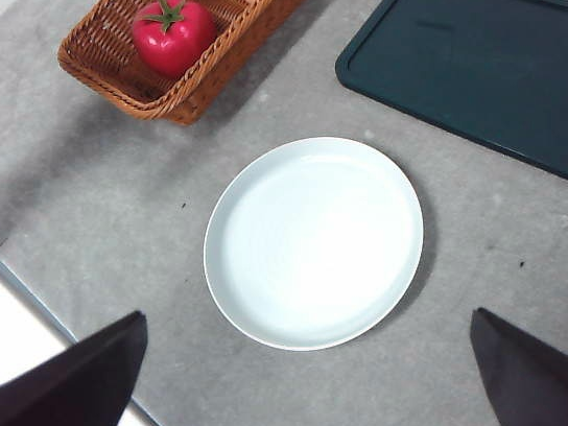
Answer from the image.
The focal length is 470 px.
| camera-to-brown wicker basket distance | 43.6 cm |
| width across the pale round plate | 18.6 cm |
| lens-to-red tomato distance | 46.0 cm |
